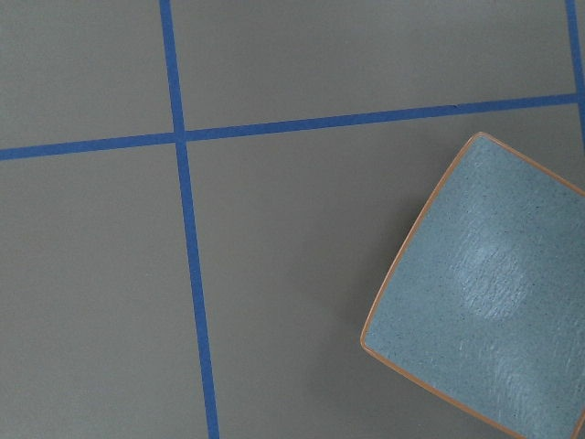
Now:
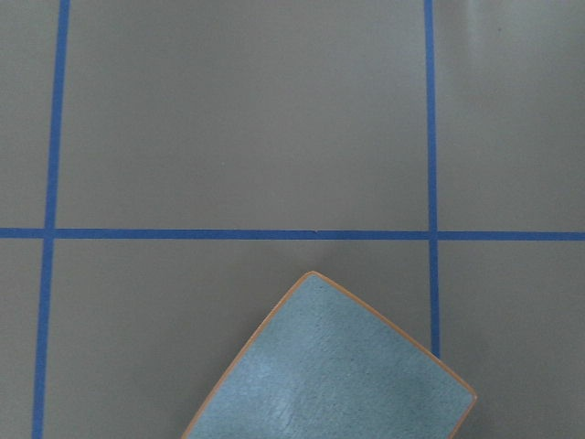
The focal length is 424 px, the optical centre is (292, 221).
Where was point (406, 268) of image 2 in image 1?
[555, 136]
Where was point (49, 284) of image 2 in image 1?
[189, 190]
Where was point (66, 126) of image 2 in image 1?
[179, 20]
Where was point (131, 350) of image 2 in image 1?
[280, 249]
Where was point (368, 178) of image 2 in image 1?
[506, 42]
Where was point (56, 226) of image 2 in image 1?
[186, 128]
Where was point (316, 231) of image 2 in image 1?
[456, 106]
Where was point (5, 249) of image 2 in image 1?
[138, 158]
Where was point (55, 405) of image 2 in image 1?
[213, 311]
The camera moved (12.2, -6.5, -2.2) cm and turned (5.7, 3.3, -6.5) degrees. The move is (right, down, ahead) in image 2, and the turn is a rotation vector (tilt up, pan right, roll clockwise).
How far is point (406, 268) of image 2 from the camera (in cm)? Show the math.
Same point in image 1: (555, 136)
Lens distortion: small
With the camera's turn undone = (555, 136) rotated by (-5.7, -3.3, 6.5) degrees = (525, 209)
Disparity in x = 525 - 406 = 119 px
Pixels from centre = 525 - 292 = 233 px
Depth = (focal length * move right - pixels from centre * move ahead) / disparity = (424 * 12.2 - 233 * (-2.2)) / 119 = (5172.8 - (-512.6)) / 119 = 5685.4 / 119 = 47.8 cm
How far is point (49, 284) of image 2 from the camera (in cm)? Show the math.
Same point in image 1: (189, 190)
Lens distortion: small
With the camera's turn undone = (189, 190) rotated by (-5.7, -3.3, 6.5) degrees = (165, 219)
Disparity in x = 165 - 49 = 116 px
Pixels from centre = 165 - 292 = -127 px
Depth = (focal length * move right - pixels from centre * move ahead) / disparity = (424 * 12.2 - (-127) * (-2.2)) / 116 = (5172.8 - 279.4) / 116 = 4893.4 / 116 = 42.2 cm
